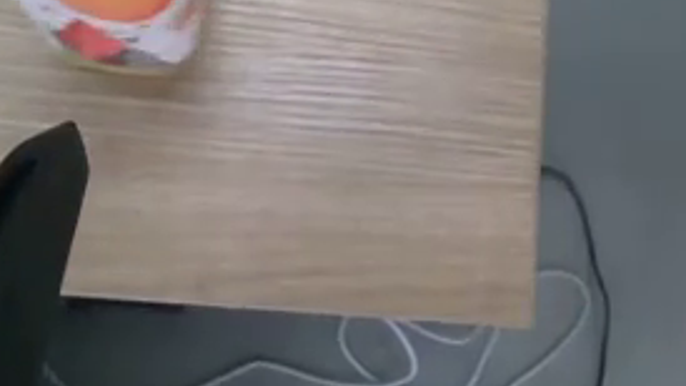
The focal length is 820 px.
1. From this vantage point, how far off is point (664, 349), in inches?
Approx. 44.4 inches.
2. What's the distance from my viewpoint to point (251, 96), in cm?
Approx. 33.5 centimetres.
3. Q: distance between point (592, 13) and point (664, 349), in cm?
Approx. 48.5 centimetres.
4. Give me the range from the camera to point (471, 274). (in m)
Approx. 0.340 metres.
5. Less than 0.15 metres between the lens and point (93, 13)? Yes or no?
No.
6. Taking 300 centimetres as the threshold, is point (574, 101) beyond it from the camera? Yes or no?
No.
